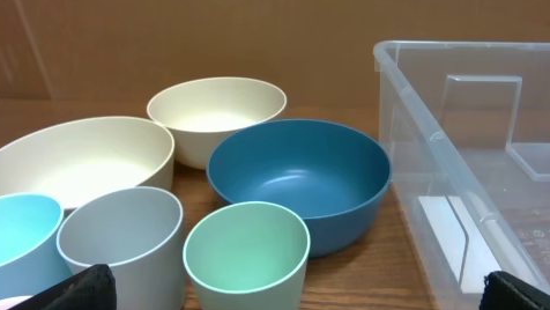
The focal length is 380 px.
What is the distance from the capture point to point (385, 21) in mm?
544

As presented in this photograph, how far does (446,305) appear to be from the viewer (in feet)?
0.856

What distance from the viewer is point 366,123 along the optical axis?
55.9cm

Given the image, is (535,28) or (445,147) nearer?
(445,147)

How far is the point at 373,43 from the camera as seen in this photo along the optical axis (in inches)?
22.11

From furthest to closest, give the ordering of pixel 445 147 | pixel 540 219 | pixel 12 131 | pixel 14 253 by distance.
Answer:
pixel 12 131 → pixel 540 219 → pixel 14 253 → pixel 445 147

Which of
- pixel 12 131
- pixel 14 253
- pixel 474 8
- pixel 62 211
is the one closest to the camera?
pixel 62 211

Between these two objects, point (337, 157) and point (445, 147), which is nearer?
point (445, 147)

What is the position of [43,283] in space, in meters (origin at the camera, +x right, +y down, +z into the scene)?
(-0.146, 0.081, 0.247)

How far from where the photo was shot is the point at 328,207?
385 millimetres

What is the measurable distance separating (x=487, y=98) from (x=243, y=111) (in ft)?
1.057

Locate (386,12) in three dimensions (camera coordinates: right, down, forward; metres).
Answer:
(0.164, -0.209, 0.537)

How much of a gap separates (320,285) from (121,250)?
0.159 m

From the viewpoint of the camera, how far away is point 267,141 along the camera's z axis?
41.6cm

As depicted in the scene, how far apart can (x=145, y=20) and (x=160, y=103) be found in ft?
0.610

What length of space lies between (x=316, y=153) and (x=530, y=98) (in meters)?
0.278

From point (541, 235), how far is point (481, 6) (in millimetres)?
345

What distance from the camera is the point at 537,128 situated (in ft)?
1.499

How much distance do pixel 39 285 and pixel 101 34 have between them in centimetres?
47.3

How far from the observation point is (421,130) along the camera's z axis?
24.8 centimetres

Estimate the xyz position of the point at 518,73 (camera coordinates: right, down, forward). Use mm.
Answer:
(291, -97, 424)

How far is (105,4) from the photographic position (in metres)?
0.585

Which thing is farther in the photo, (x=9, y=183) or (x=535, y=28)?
(x=535, y=28)
